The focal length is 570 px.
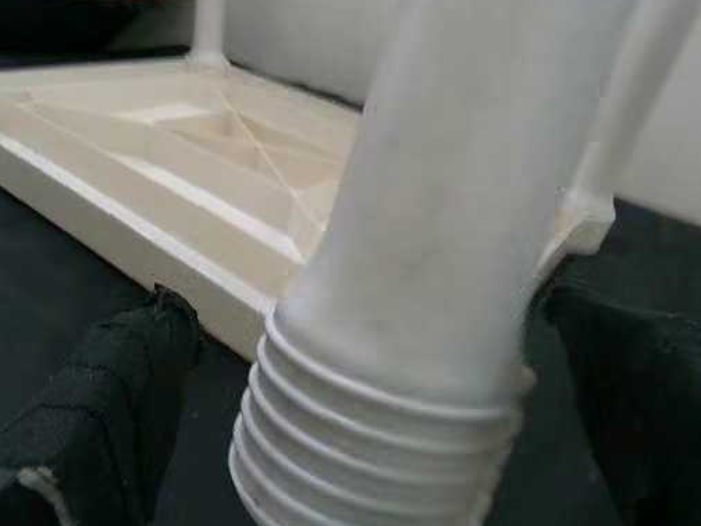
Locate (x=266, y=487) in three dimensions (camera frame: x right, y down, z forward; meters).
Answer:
(-0.015, 0.039, 0.098)

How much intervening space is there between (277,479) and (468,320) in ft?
0.14

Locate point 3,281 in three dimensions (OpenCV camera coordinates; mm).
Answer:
(-170, 9, 271)

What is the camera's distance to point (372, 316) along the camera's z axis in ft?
0.31

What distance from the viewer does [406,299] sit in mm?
93

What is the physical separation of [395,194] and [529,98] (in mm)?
25

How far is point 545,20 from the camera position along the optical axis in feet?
0.27

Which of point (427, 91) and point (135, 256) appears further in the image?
point (135, 256)

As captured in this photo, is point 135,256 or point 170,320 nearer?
point 170,320

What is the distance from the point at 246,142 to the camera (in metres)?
0.45

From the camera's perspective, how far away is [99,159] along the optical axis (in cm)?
32.7

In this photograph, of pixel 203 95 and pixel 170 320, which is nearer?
pixel 170 320

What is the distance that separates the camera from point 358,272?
0.313 ft

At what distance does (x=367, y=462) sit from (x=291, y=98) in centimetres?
44.6

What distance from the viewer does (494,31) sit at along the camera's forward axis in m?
0.08

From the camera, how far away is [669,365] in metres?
0.07

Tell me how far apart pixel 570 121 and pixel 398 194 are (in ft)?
0.10

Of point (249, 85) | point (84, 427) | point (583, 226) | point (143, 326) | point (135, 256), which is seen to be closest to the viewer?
point (84, 427)

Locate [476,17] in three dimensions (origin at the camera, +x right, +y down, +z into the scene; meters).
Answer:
(0.019, -0.037, 0.084)

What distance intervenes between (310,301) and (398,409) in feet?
0.08

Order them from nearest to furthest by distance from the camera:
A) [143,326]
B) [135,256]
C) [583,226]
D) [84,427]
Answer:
[84,427] < [143,326] < [135,256] < [583,226]

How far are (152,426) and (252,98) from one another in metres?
0.46

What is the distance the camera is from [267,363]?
101 mm
